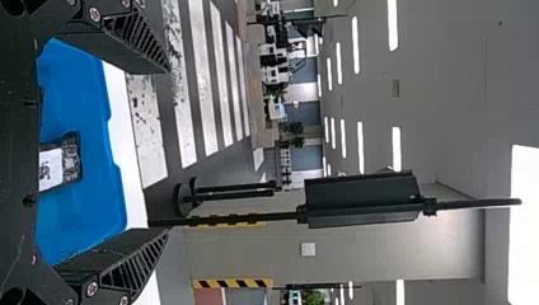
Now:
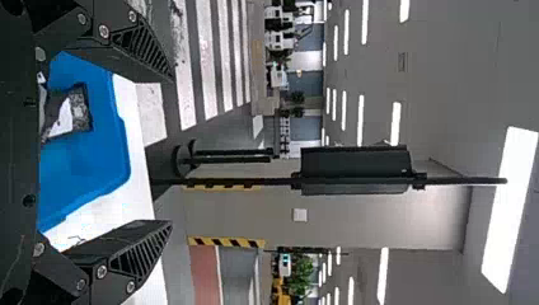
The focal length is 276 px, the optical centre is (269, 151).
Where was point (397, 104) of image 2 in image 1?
[396, 129]
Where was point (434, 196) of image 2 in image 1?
[446, 222]
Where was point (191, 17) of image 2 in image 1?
[189, 58]
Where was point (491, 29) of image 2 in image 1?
[480, 53]
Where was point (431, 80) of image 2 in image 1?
[427, 104]
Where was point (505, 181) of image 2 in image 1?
[518, 201]
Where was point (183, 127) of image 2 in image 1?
[184, 165]
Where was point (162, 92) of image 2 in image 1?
[161, 131]
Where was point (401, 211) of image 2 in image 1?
[413, 240]
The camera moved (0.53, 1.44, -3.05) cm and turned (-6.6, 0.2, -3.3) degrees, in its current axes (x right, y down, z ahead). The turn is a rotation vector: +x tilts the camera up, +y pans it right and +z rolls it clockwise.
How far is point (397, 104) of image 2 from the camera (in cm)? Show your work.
Match in image 1: (396, 129)
Lens distortion: small
Corrected for the turn = (396, 129) rotated by (6.6, -0.2, 3.3) degrees = (399, 104)
Shift in x = 399 − 397 = 2 px, too small to triangulate
Depth by eye ≈ 423.0 cm
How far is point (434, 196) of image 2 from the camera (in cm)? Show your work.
Match in image 1: (446, 222)
Lens distortion: small
Corrected for the turn = (446, 222) rotated by (6.6, -0.2, 3.3) degrees = (437, 199)
Shift in x = 437 − 434 = 3 px, too small to triangulate
Depth by eye ≈ 246.9 cm
